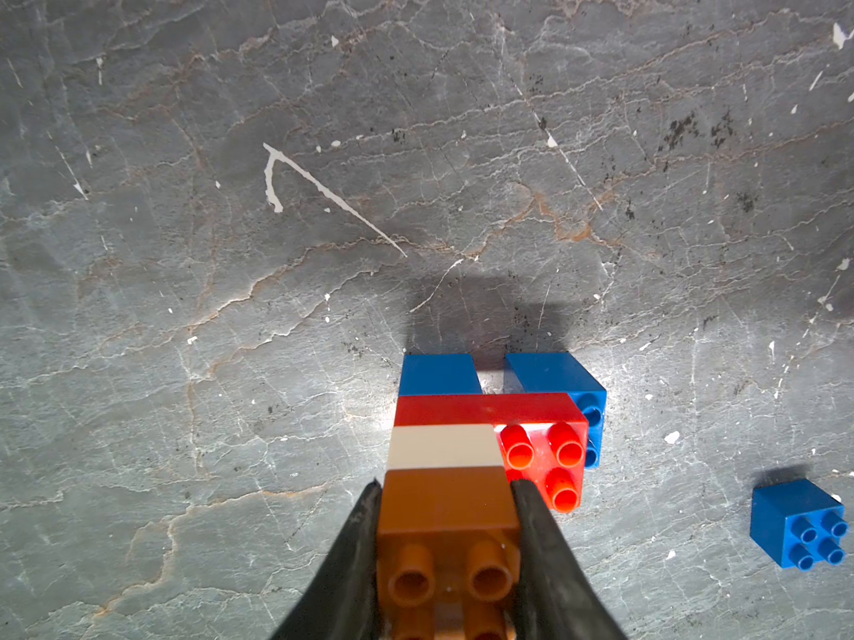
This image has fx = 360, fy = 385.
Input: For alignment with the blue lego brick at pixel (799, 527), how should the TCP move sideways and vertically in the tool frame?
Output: Right: 17.2 centimetres, down: 8.4 centimetres.
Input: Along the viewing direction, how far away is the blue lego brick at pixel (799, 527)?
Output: Approximately 17.9 centimetres.
